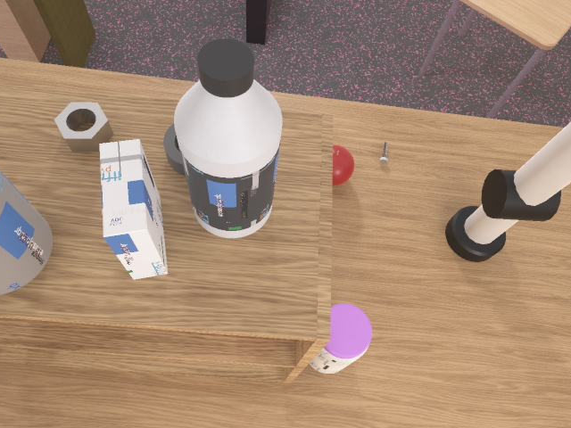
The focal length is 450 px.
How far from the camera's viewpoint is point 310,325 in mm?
345

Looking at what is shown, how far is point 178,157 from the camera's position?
14.91 inches

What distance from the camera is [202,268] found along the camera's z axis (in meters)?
0.36

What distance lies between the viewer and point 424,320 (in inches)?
26.96

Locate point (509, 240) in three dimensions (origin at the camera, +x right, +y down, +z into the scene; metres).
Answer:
(0.377, 0.044, 0.758)

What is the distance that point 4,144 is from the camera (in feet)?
1.28

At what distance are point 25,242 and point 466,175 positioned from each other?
713 mm

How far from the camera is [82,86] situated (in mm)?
825

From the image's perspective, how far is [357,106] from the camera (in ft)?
2.81

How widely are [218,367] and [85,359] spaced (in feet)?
0.59

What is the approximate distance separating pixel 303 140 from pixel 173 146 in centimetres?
11.9

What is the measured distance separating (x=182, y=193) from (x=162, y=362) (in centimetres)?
33.0

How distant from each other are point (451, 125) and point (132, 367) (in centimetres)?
69.0

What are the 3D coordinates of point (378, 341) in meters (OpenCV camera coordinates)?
(0.137, 0.188, 0.665)

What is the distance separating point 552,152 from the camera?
1.690ft

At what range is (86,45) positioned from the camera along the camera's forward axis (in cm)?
205.2

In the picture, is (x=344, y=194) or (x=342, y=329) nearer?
(x=342, y=329)

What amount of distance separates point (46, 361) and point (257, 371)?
0.28 metres

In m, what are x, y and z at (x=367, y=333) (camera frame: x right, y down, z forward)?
(0.096, 0.140, 0.530)
